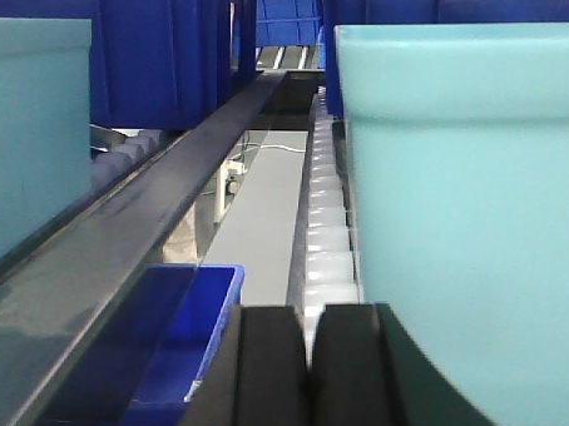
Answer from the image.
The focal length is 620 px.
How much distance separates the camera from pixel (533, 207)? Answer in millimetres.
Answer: 174 mm
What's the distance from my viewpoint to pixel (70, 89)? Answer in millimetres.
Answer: 366 mm
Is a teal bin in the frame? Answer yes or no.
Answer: yes
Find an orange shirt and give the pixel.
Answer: not in this picture
